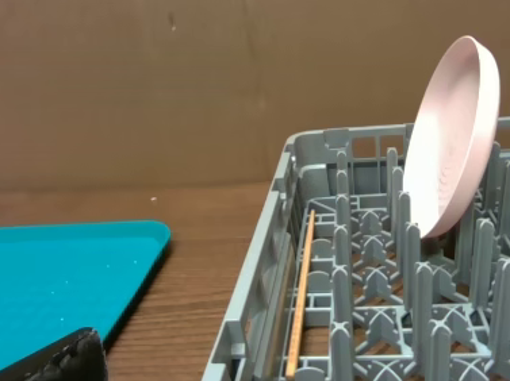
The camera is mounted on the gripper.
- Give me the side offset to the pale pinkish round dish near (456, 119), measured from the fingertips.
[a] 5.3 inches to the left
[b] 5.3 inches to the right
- b
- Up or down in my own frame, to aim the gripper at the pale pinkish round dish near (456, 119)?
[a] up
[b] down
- b
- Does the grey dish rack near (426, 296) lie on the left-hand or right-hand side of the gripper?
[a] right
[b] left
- a
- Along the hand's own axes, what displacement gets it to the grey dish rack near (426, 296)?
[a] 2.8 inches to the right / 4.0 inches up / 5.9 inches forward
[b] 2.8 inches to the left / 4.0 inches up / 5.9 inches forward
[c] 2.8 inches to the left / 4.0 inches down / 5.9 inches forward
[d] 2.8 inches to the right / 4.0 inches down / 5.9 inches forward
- d
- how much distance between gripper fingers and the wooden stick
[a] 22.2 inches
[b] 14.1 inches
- b
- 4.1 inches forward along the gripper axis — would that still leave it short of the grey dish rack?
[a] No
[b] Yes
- b
